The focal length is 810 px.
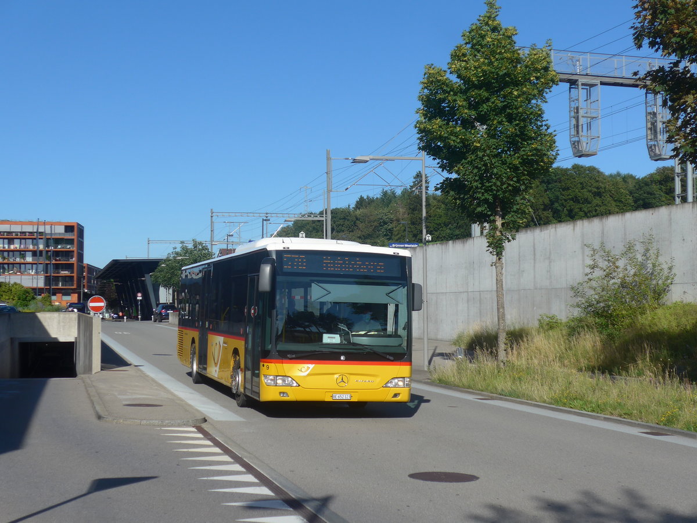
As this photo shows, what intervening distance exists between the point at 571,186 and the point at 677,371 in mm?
63803

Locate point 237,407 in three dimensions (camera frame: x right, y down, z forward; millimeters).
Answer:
(-2086, 2740, 15164)

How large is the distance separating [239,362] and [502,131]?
9.65 meters

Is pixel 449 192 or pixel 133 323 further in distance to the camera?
pixel 133 323

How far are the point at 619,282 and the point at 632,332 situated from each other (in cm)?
273

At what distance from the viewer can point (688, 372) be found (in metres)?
17.7

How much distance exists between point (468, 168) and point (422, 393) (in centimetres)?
600

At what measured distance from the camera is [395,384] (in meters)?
13.3

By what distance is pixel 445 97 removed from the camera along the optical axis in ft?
68.2

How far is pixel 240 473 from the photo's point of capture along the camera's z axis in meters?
8.56

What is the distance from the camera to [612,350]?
20953mm

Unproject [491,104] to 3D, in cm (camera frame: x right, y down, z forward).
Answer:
(362, -397, 2042)

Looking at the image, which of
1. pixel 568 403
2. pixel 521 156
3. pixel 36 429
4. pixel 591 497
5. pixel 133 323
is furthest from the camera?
pixel 133 323

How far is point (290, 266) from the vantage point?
13.4m

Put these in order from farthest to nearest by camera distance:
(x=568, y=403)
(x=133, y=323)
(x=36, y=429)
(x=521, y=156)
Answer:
(x=133, y=323) > (x=521, y=156) > (x=568, y=403) > (x=36, y=429)

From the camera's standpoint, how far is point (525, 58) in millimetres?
20828

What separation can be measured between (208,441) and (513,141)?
12684 millimetres

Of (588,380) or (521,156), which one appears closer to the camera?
(588,380)

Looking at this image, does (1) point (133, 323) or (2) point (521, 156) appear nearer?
(2) point (521, 156)

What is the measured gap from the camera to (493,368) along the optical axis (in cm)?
1931

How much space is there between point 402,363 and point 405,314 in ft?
2.68

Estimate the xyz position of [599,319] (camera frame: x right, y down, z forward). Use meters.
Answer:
(7.19, 1.67, 23.12)

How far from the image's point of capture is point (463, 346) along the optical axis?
1214 inches
